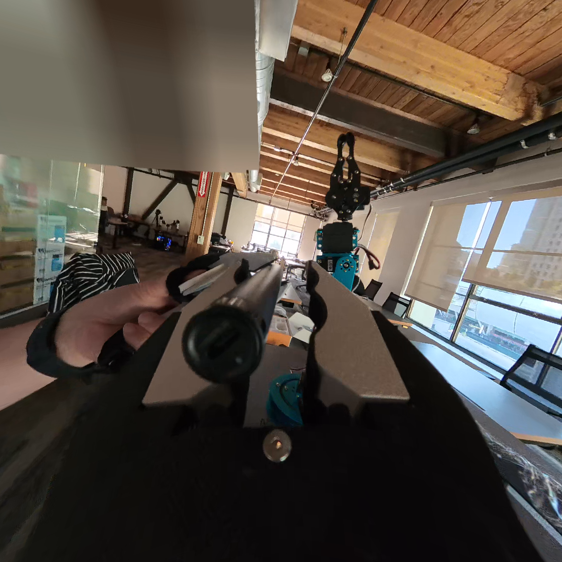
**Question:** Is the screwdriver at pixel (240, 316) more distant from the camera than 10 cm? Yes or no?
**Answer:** no

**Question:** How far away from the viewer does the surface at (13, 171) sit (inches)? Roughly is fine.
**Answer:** About 85 in from the camera.

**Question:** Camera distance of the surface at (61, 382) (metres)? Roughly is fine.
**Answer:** Roughly 1.70 m from the viewpoint.

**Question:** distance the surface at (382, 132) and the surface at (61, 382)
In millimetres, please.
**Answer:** My estimate is 4383 mm.

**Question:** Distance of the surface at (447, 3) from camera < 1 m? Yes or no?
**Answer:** no

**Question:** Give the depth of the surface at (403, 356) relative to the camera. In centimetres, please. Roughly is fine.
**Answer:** Around 7 cm.

